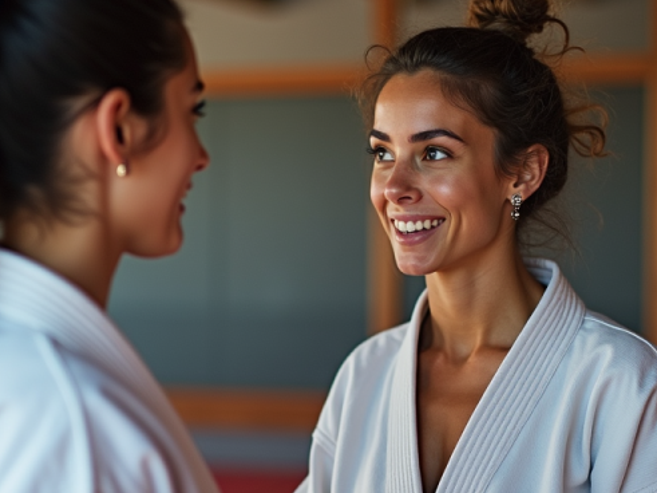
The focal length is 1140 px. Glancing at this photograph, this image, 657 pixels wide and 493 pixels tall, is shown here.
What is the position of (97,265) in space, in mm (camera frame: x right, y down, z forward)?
(-232, 19, 1135)

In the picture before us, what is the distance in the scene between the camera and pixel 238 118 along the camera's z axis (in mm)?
5635

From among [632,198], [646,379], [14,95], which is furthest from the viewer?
[632,198]

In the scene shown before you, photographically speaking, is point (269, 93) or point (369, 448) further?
point (269, 93)

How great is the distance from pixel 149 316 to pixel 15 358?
475 cm

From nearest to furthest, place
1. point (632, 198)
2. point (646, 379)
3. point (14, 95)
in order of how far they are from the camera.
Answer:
point (14, 95), point (646, 379), point (632, 198)

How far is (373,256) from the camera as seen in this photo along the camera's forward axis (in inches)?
217

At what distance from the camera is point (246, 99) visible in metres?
5.64

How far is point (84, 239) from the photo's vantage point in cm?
112

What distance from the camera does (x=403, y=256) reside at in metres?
1.85

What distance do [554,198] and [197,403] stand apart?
393cm

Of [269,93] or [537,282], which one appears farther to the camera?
[269,93]

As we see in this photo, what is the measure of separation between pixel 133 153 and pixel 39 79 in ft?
0.38

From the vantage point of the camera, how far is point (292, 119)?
5.56 metres

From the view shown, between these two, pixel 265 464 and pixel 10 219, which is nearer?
pixel 10 219

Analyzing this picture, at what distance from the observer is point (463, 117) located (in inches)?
72.2

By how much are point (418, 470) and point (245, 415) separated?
3.96 metres

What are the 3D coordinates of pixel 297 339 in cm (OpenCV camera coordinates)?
(-15, 46, 558)

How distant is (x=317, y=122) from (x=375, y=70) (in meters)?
3.46

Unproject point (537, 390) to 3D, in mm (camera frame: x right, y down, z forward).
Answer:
(311, 215, 1722)

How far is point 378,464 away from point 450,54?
67 centimetres

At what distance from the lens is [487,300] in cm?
190

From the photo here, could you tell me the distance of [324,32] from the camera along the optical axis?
5.57 meters
